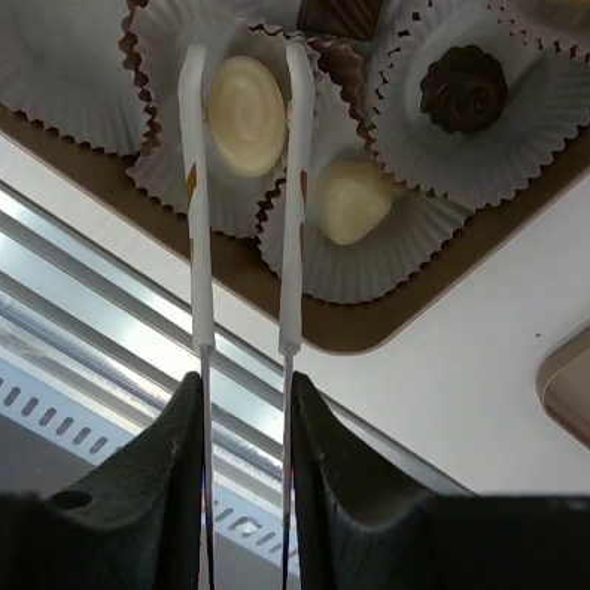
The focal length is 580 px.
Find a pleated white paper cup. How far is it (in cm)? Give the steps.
Location: (479, 170)
Edge pixels: (389, 58), (553, 153)
Span in the image = √((553 - 389)² + (153 - 58)²) = 190 px
True span ≈ 6.0 cm
Distance from the camera = focal length × true span / span in the image = 580 × 6.0 / 190 = 18.3 cm
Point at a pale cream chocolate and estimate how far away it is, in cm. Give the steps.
Location: (248, 108)
Edge pixels: (246, 57), (246, 178)
Span in the image = 178 - 57 = 121 px
True span ≈ 3.8 cm
Distance from the camera = focal length × true span / span in the image = 580 × 3.8 / 121 = 18.2 cm
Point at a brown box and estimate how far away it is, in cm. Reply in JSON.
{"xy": [337, 328], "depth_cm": 22.2}
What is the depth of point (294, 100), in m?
0.175
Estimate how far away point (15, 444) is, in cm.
33.8
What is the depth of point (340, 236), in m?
0.227
